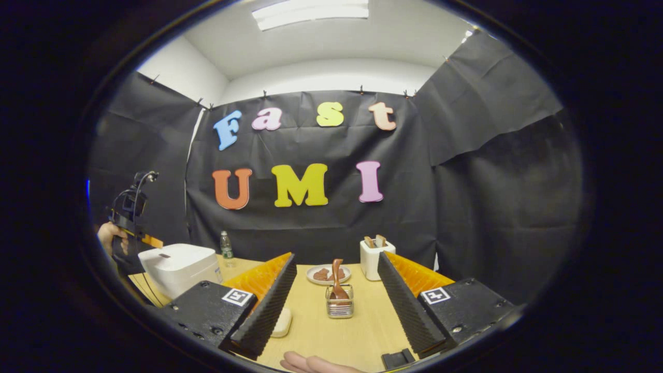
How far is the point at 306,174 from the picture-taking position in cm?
105.8

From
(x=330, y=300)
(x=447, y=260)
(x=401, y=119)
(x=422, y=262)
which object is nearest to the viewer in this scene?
(x=330, y=300)

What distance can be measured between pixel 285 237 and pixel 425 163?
1.11 meters

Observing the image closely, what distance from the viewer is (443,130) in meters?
0.86

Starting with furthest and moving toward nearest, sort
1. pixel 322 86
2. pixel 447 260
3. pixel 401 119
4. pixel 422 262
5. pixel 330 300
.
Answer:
pixel 322 86
pixel 401 119
pixel 422 262
pixel 447 260
pixel 330 300

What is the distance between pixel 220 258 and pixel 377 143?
1.37 metres

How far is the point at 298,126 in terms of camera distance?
1.10 m

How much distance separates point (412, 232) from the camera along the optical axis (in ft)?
3.21

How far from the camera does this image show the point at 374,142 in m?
1.10

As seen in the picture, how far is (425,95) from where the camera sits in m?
0.96

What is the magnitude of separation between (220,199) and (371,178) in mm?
1016

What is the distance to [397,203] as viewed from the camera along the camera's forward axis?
1030mm

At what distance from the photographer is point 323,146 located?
1.08 metres

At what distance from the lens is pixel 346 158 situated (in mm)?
1072

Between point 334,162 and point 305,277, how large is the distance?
2.590ft

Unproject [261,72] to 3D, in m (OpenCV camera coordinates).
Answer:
(-0.921, -1.713, 1.452)

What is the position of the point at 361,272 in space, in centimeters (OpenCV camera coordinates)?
(13.4, 44.7, 69.3)

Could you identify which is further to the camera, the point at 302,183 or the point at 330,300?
the point at 302,183

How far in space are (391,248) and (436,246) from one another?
2.036 ft

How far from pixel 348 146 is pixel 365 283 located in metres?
0.92

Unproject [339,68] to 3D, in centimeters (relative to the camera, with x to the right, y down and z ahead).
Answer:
(7.5, -162.1, 144.2)

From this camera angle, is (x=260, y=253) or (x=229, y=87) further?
(x=229, y=87)
